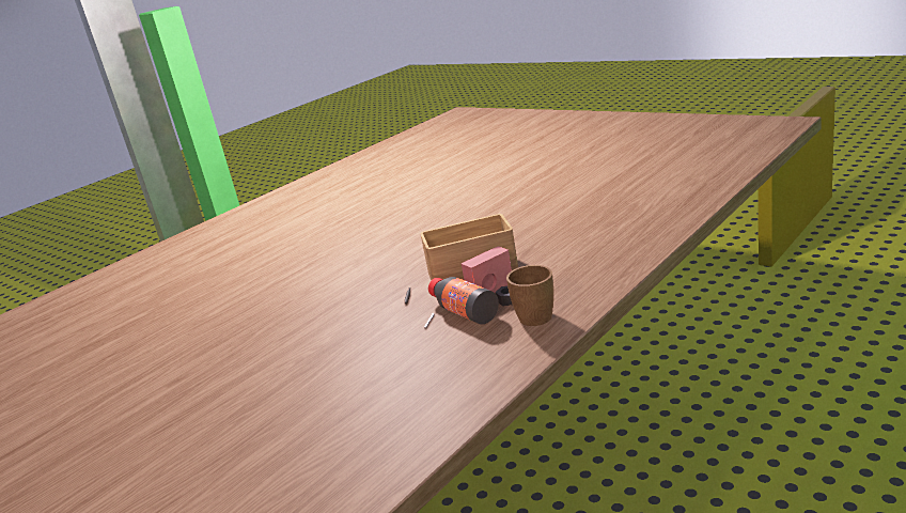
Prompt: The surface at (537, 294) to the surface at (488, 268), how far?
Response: Around 142 mm.

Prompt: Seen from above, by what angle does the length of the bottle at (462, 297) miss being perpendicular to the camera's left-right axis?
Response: Around 35°.

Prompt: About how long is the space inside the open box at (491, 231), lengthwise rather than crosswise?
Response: Around 134 mm.

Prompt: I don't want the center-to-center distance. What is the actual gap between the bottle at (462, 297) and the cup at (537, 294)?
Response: Around 24 mm.

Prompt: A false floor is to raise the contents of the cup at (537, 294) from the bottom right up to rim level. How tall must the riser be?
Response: Around 66 mm.

